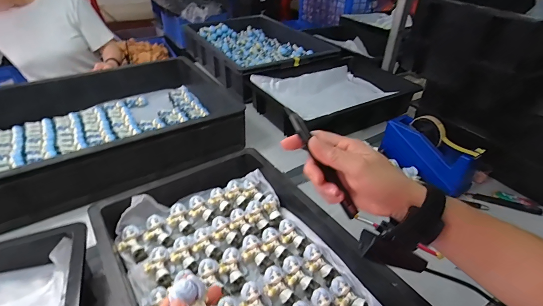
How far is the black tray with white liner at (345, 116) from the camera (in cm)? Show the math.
Opposite edges: (262, 115), (416, 84)
Actual span ≈ 47.2 cm
Span in the image = sqrt((416 - 262)^2 + (115 - 84)^2) = 157 px
Focal length ≈ 300 px
Distance = focal length * actual span / span in the image = 300 * 47.2 / 157 = 90.2 cm
